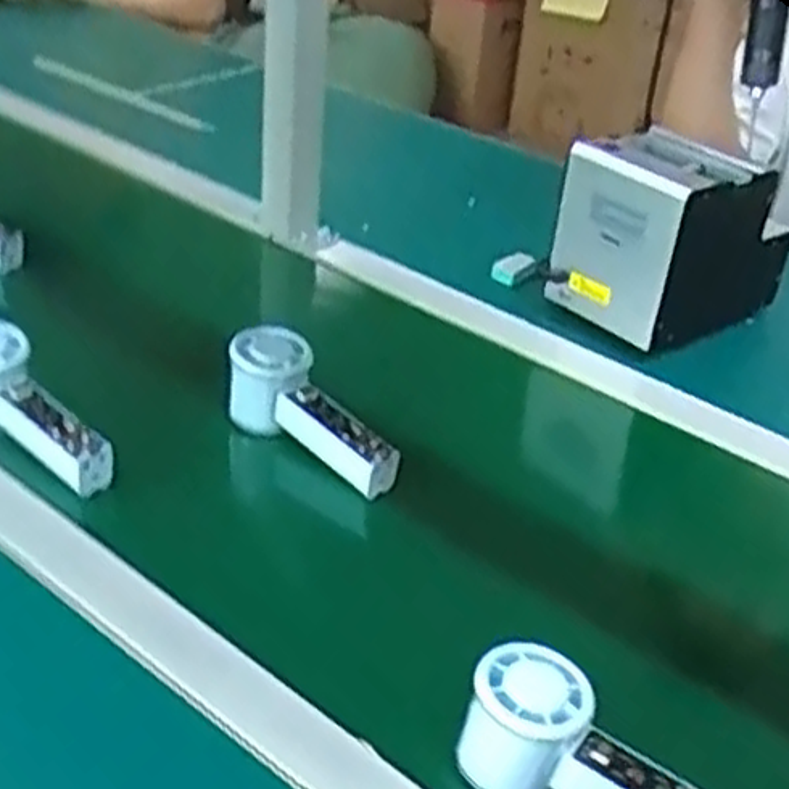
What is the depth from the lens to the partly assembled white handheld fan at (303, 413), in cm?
75.5
